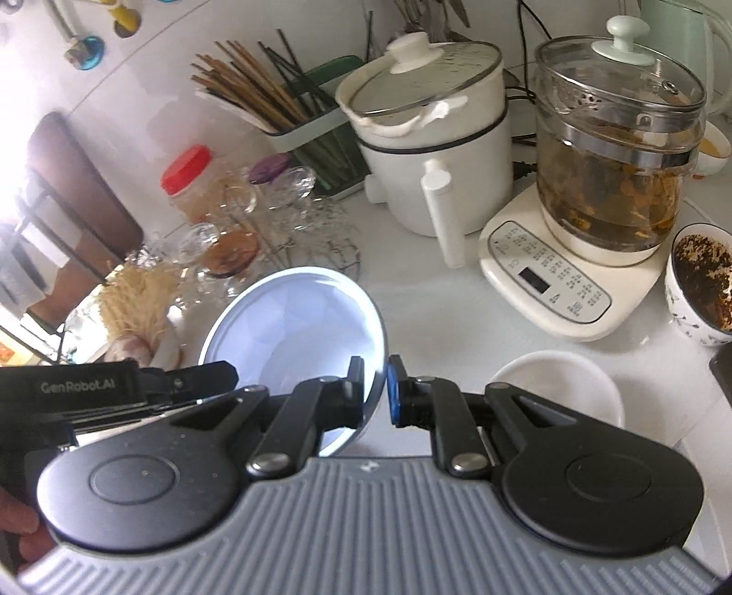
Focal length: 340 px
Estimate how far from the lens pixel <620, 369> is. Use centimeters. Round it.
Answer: About 24cm.
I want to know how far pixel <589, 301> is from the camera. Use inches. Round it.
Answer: It's about 10in away.
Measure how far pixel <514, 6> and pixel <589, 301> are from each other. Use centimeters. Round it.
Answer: They're about 53cm apart.
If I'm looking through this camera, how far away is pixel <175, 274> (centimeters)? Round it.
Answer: Its depth is about 40cm.
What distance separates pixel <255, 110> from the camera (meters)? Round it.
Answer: Depth: 0.37m.
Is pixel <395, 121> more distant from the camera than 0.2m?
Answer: yes
